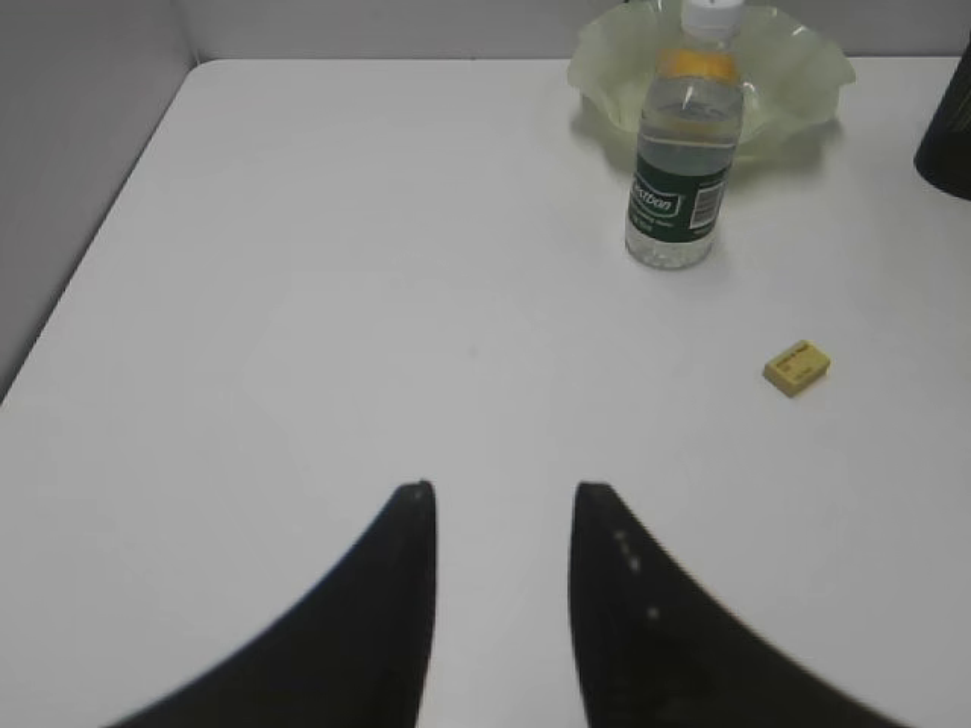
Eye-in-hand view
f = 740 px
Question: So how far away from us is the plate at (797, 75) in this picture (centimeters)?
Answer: It's 60.7 cm away.

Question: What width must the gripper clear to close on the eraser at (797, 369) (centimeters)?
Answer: I'd say 2.4 cm.

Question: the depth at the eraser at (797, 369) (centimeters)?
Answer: 42.9 cm, roughly.

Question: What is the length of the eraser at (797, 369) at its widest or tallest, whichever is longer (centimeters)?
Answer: Approximately 3.6 cm.

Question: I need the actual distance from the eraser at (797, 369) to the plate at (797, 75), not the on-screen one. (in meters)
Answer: About 0.300 m.

